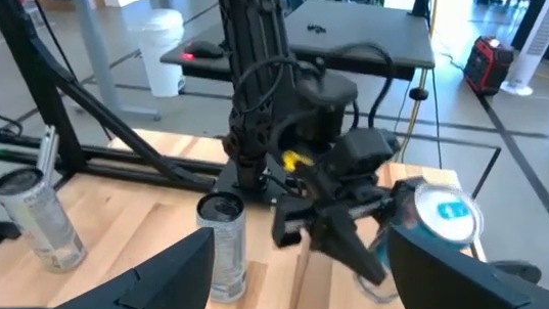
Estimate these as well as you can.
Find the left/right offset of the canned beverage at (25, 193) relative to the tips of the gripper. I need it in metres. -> Roughly 0.311 m to the left for the canned beverage at (25, 193).
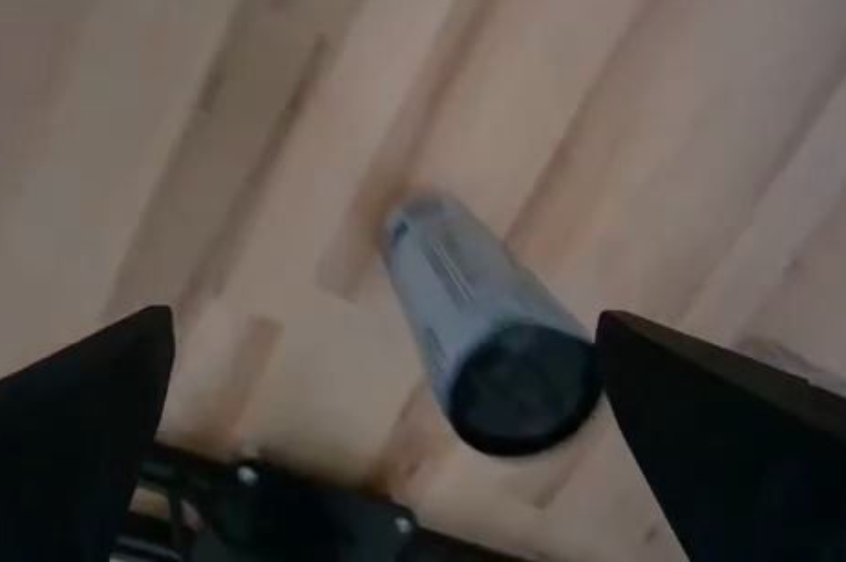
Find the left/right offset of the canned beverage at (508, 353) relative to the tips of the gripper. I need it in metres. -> Roughly 0.042 m to the right for the canned beverage at (508, 353).
